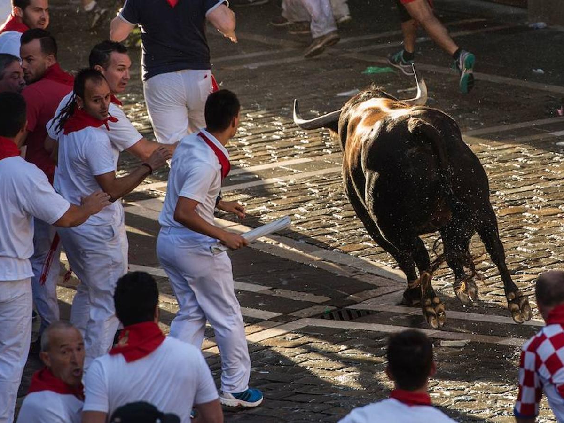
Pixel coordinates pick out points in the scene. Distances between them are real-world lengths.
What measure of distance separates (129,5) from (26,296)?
810 cm

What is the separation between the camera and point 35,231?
16.5 m

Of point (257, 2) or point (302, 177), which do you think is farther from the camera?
point (257, 2)

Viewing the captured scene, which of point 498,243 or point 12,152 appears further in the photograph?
point 498,243

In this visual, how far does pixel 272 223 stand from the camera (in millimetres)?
12992

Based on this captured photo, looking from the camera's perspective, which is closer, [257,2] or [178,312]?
[178,312]

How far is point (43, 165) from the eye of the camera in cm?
1616

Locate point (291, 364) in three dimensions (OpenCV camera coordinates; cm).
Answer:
(6, 97, 1564)

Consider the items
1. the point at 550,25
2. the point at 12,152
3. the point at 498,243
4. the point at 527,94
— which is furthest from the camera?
the point at 550,25

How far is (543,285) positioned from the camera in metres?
9.88

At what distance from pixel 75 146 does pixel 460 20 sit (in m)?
25.0

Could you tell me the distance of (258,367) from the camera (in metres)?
15.6

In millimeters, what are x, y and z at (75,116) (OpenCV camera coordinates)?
(-1219, -562, 14450)

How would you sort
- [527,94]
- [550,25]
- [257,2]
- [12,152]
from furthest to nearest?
[257,2] → [550,25] → [527,94] → [12,152]

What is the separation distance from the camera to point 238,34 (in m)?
40.3

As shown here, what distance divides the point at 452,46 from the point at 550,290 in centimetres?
2020

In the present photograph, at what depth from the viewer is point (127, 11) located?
21.0 meters

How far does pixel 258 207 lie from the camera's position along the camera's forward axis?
23.0 meters

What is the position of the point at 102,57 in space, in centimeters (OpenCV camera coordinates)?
(-115, -98, 1565)

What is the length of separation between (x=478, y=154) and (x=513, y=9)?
1495 centimetres

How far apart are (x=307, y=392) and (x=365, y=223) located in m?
4.45

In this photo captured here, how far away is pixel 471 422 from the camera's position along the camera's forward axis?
13176 millimetres

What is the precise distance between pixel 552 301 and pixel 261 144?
17.6 meters
